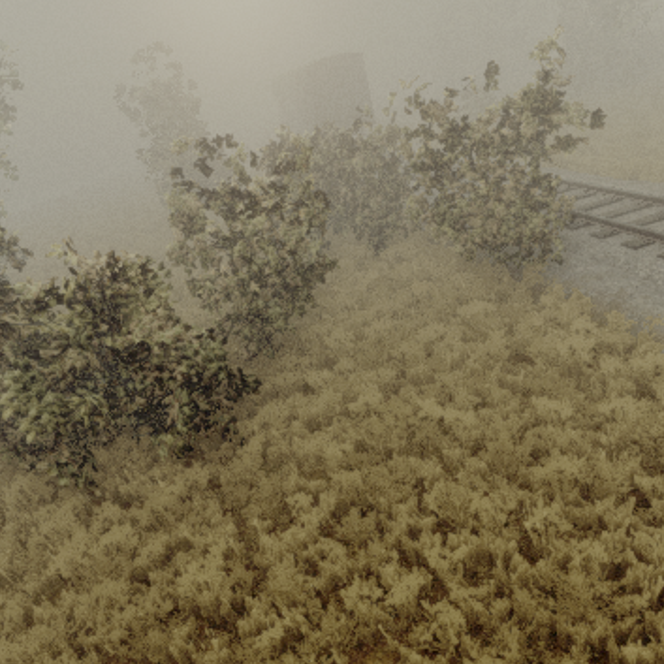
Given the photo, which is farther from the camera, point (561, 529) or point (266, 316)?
point (266, 316)

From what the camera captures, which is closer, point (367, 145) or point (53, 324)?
point (53, 324)

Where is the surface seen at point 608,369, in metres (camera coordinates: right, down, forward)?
(4.07, 0.58, 8.80)

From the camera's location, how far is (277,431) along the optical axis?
938cm

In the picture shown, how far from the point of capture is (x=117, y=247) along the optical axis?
26402 mm

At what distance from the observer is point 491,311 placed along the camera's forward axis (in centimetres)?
1183

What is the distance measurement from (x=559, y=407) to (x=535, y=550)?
7.25ft

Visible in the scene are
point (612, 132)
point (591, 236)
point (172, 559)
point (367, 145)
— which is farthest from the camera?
point (612, 132)

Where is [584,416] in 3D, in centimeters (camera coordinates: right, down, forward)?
(357, 122, 841)

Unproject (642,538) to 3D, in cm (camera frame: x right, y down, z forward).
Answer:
(304, 204, 572)

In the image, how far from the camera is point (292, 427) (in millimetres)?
9354

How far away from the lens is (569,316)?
1026 cm

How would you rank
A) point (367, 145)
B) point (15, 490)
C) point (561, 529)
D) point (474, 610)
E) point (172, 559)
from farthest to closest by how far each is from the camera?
1. point (367, 145)
2. point (15, 490)
3. point (172, 559)
4. point (561, 529)
5. point (474, 610)

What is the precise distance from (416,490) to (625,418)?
284 cm

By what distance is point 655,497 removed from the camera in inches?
255

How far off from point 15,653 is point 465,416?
5.97 metres

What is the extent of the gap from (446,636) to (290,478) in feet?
10.5

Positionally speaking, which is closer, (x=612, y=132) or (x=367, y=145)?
(x=367, y=145)

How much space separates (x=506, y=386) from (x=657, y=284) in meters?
3.45

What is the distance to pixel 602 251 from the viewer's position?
12238 mm

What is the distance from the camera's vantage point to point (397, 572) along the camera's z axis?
6.25 metres

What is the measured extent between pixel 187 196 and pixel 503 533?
8.11 metres
